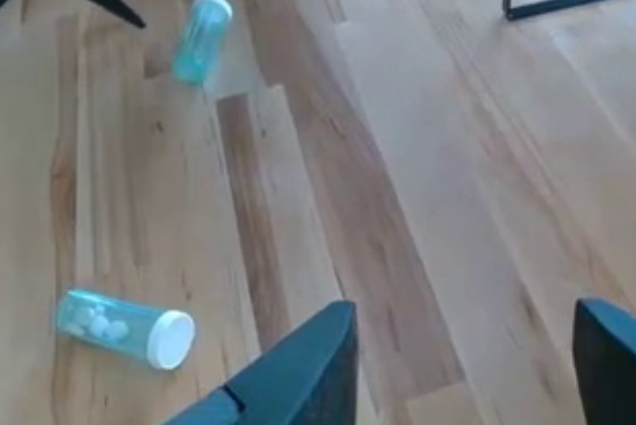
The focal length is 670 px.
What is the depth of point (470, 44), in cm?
44.6
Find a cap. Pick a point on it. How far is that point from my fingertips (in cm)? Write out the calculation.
Where the fingertips would meet: at (478, 325), depth ~ 10.9 cm
Cap: at (175, 325), depth ~ 30.5 cm
Ahead = object depth - fingertip depth = 30.5 - 10.9 = 19.6 cm
Right of the fingertips ~ -12.0 cm
Down from the fingertips ~ 3.4 cm
Total distance = sqrt(ahead**2 + right**2 + down**2) = sqrt(19.6**2 + (-12.0)**2 + 3.4**2) = 23.2 cm
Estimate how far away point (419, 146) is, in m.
0.392
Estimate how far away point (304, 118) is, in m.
0.413
